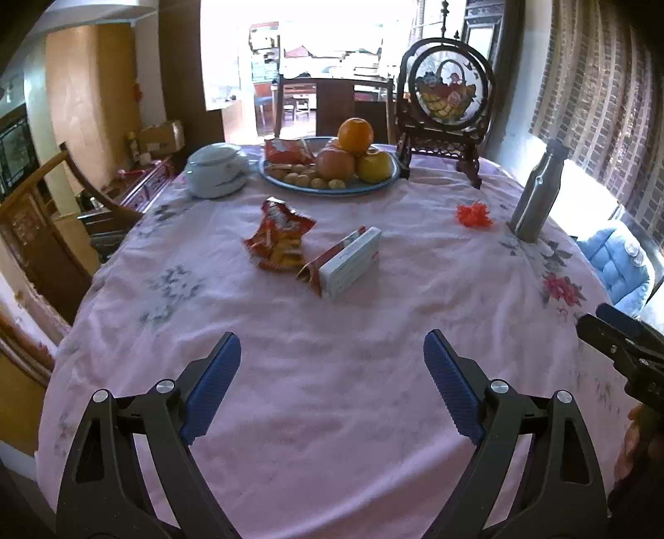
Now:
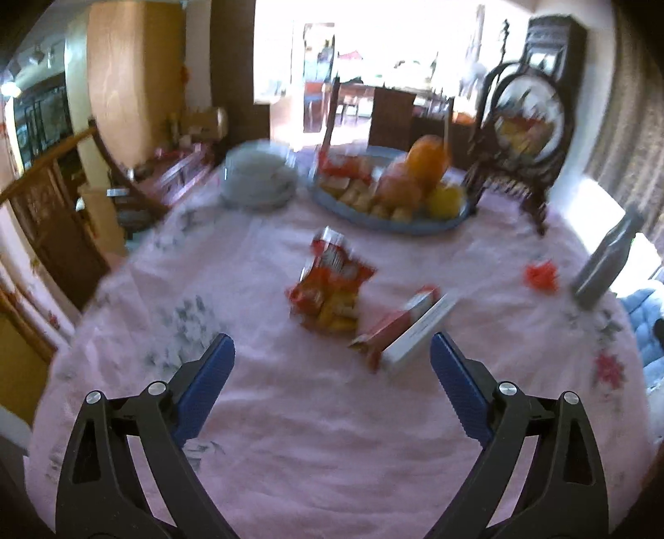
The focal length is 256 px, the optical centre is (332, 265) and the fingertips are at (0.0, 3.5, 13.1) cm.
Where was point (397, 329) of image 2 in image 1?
[330, 255]
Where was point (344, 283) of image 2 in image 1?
[289, 233]
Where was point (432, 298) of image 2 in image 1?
[360, 232]
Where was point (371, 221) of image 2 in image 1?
[311, 190]
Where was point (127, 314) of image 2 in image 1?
[121, 288]
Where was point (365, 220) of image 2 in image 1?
[306, 190]
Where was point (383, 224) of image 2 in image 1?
[322, 192]
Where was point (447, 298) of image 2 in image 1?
[372, 229]
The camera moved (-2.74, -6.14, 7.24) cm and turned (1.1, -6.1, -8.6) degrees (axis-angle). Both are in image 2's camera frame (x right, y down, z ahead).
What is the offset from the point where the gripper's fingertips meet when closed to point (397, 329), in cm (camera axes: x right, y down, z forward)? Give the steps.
Same point in image 1: (330, 255)
Lens distortion: small
Without the rotation = (330, 255) rotated by (-1.1, 6.1, 8.6) degrees = (358, 262)
Parallax in y = 262 - 329 = -67 px
Pixels from centre = 262 - 265 = -3 px
Depth = (focal length * move down - pixels from centre * move ahead) / parallax = (256 * (-6.14) - (-3) * 7.24) / (-67) = (-1571.84 - (-21.72)) / (-67) = -1550.12 / (-67) = 23.1 cm
Right of the camera: about 6.1 cm
Down from the camera: about 6.1 cm
Offset = (right, down, depth) - fingertips = (6.1, 6.1, 23.1) - (0.0, 3.5, 13.1) = (6.1, 2.6, 10.0) cm
Would the fingertips close on that exact spot? no
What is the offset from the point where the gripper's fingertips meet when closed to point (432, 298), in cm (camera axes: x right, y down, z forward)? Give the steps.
Same point in image 1: (360, 232)
Lens distortion: small
Without the rotation = (360, 232) rotated by (-1.1, 6.1, 8.6) degrees = (392, 243)
Parallax in y = 243 - 298 = -55 px
Pixels from centre = 243 - 265 = -22 px
Depth = (focal length * move down - pixels from centre * move ahead) / parallax = (256 * (-6.14) - (-22) * 7.24) / (-55) = (-1571.84 - (-159.28)) / (-55) = -1412.56 / (-55) = 25.7 cm
Right of the camera: about 10.6 cm
Down from the camera: about 3.6 cm
Offset = (right, down, depth) - fingertips = (10.6, 3.6, 25.7) - (0.0, 3.5, 13.1) = (10.6, 0.1, 12.6) cm
Would the fingertips close on that exact spot? no
